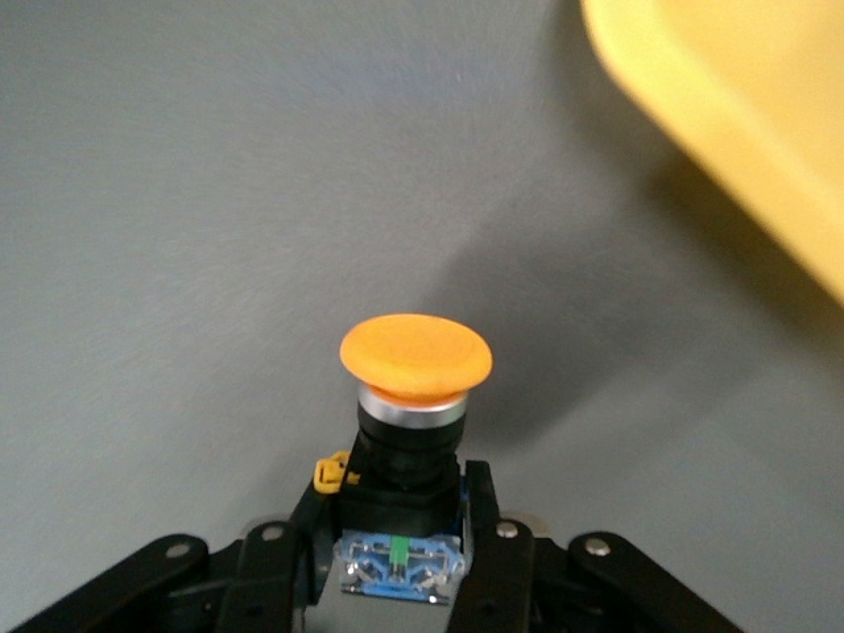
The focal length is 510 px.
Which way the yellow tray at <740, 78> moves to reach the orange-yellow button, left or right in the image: left.
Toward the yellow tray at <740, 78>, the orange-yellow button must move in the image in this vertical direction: up.
